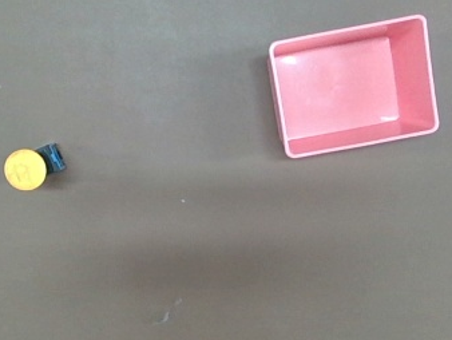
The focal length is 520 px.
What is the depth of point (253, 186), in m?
0.558
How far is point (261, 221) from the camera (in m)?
0.563
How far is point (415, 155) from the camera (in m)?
0.550
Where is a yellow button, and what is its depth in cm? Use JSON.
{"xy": [24, 165], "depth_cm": 48.1}
